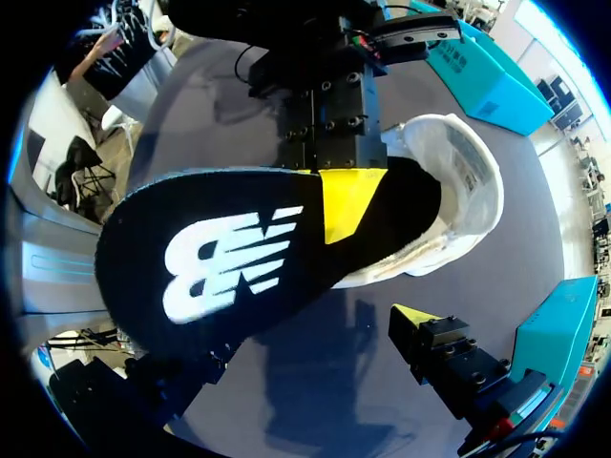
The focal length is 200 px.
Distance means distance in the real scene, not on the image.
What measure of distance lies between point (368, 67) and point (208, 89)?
359mm

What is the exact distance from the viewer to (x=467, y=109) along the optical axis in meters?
0.251

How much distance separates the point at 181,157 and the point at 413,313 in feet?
1.066

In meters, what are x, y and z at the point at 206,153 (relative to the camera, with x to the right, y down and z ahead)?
(-0.155, -0.113, 0.231)

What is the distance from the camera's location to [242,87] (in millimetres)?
257

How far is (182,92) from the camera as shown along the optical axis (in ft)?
0.852

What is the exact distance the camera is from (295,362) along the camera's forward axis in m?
0.189

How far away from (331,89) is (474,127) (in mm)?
373

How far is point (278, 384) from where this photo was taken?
183 mm

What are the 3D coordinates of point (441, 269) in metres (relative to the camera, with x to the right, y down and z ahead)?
(0.149, 0.043, 0.210)

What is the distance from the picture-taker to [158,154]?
0.760 ft

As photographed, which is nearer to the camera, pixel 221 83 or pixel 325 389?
pixel 325 389

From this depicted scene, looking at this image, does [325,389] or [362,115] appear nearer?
[362,115]

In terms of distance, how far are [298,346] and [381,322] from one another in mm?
94

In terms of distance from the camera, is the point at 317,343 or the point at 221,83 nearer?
the point at 317,343

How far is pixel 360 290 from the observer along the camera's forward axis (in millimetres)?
205

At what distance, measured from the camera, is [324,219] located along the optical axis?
0.285 ft
